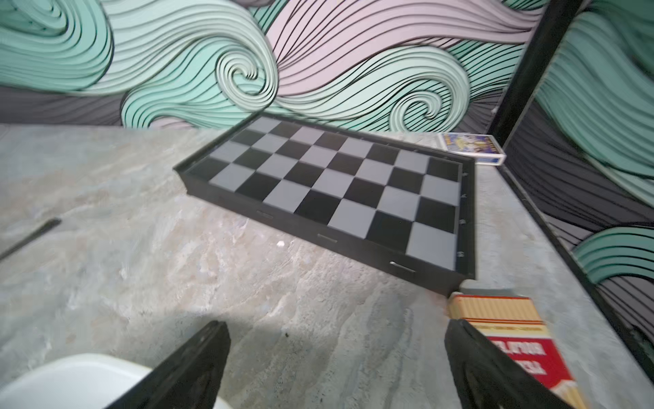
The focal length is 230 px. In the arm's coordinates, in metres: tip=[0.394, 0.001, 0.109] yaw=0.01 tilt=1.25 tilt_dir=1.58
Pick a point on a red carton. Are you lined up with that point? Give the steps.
Red carton: at (513, 330)
Spot straight below the gripper: (332, 384)
Error right in the picture ≈ 0.141 m
Error up in the picture ≈ 0.031 m
Picture right, in the arm's axes = (cos(yaw), sin(yaw)) = (cos(0.01), sin(0.01)) = (1.000, 0.010)
Picture up, in the arm's axes = (-sin(yaw), cos(yaw)) = (-0.010, 1.000)
Move = error right · picture right + error up · picture up = 0.141 · (1.000, 0.010) + 0.031 · (-0.010, 1.000) = (0.141, 0.032) m
Target = tip + move = (0.394, 0.001) + (0.141, 0.032) = (0.535, 0.033) m
Distance to move = √(0.141² + 0.032²) = 0.145 m
Lined up (within 0.02 m)? 0.145 ≥ 0.02, so no
